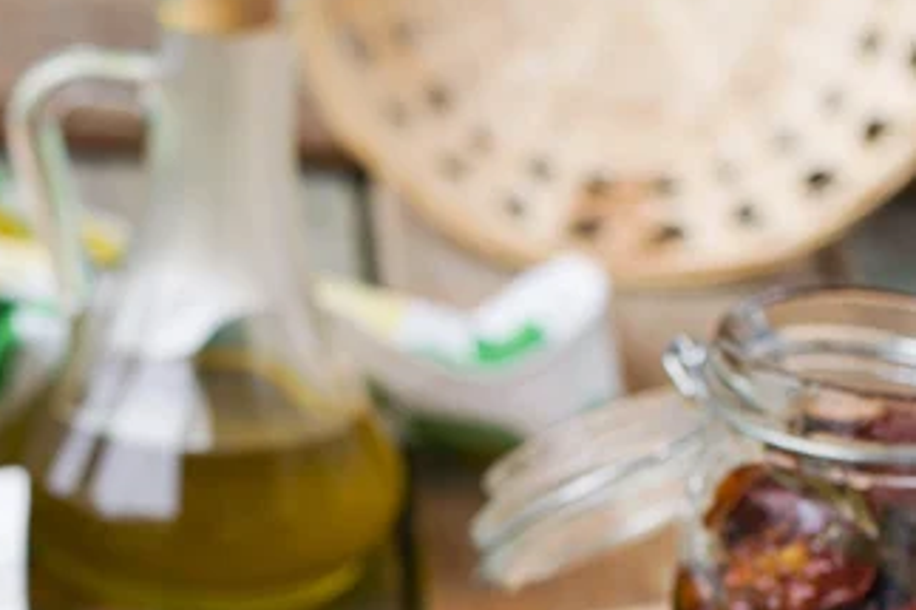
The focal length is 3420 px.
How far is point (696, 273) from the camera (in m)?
1.241
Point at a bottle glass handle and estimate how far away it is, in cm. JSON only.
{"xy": [52, 148], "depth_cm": 102.7}
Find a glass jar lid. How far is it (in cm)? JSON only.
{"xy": [588, 486], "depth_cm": 91.9}
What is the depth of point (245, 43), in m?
0.978
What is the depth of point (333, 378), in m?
1.025
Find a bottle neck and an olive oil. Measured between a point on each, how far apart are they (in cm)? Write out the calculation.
Bottle neck: pixel (225, 185), depth ~ 99.7 cm
Olive oil: pixel (214, 506), depth ~ 100.0 cm
Gap in the image plane ~ 9.3 cm
Depth gap = 100.0 - 99.7 = 0.3 cm
Total distance = sqrt(gap in the image plane**2 + depth gap**2) = sqrt(9.3**2 + 0.3**2) = 9.3 cm
